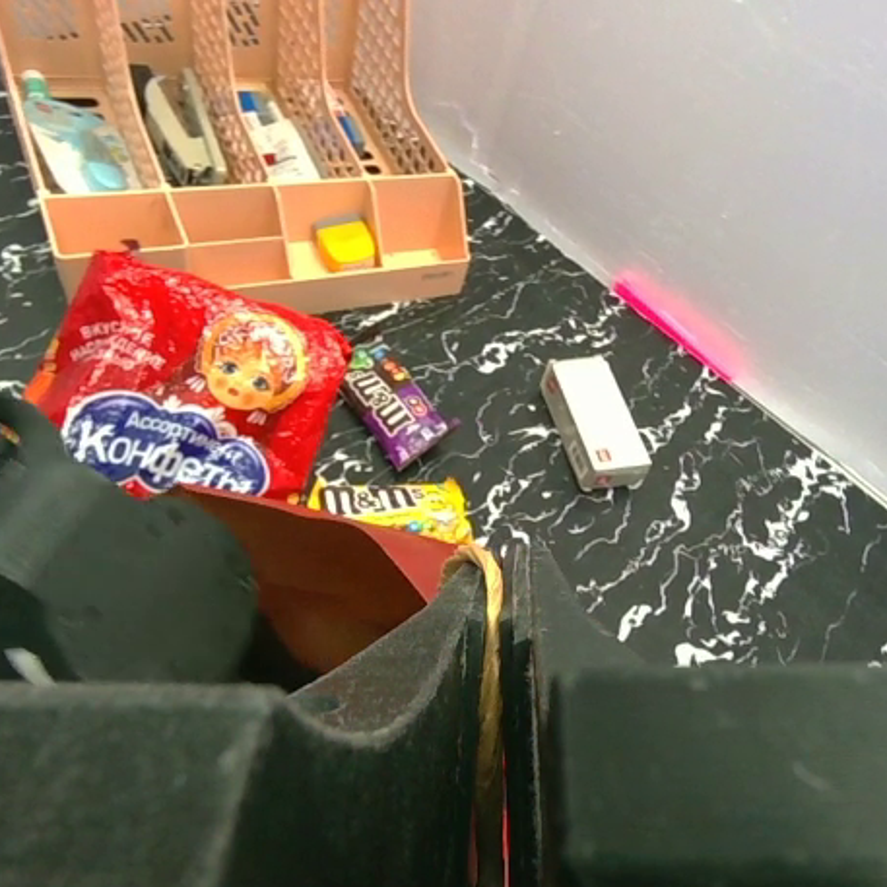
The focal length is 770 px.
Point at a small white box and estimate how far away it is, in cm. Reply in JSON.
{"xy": [604, 445], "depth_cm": 62.8}
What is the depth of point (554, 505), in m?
0.621
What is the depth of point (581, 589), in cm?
58.5
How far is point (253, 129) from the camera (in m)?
0.735
